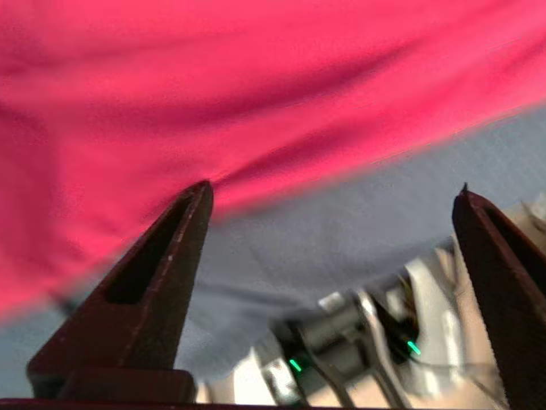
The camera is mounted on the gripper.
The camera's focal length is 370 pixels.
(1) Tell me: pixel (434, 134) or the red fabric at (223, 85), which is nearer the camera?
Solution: the red fabric at (223, 85)
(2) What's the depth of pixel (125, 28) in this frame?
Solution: 0.11 m
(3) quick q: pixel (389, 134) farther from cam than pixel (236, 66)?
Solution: yes
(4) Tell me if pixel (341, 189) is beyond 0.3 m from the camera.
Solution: no
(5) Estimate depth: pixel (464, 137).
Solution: 0.18 m
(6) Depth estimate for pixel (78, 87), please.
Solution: 0.11 m
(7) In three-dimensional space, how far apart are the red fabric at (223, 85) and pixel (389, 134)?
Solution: 0.08 m
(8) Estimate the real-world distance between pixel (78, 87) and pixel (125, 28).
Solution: 0.02 m
